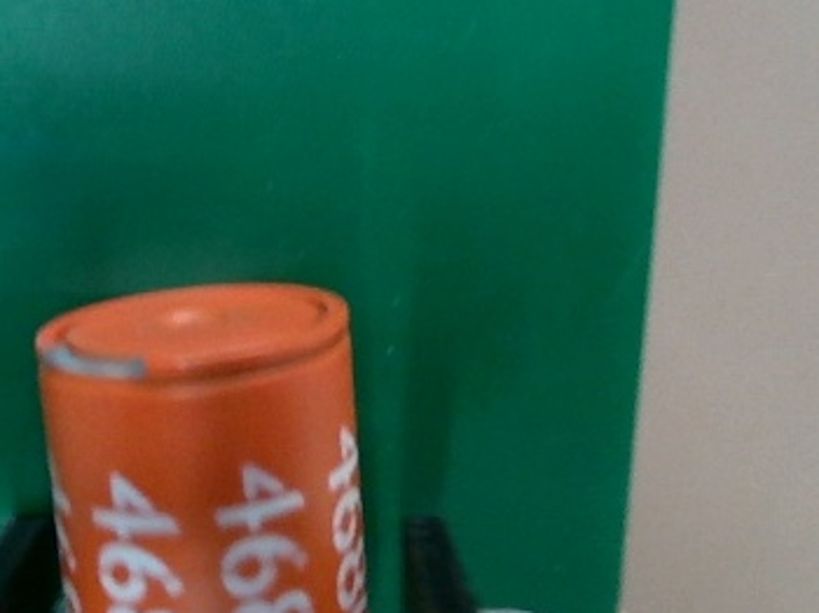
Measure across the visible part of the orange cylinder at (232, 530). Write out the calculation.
Real size ~ 4.1 cm
Opposite edges: (58, 542), (362, 522)
Apparent size = sqrt((362 - 58)**2 + (542 - 522)**2) = 305 px
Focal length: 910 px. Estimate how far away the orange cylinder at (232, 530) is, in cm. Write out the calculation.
Distance = focal length * real size / apparent size = 910 * 4.1 / 305 = 12.2 cm
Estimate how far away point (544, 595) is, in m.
0.163
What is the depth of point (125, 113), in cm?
14.2
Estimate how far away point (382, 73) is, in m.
0.146
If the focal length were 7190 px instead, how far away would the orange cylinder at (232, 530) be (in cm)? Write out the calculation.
Distance = focal length * real size / apparent size = 7190 * 4.1 / 305 = 96.7 cm
